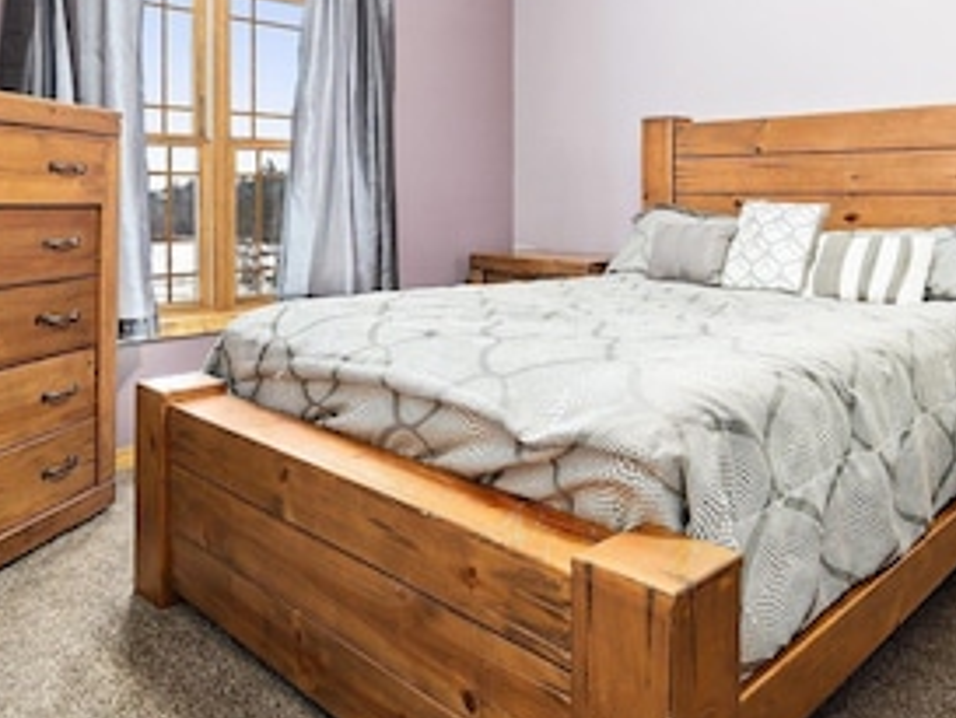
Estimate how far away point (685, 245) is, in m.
3.14
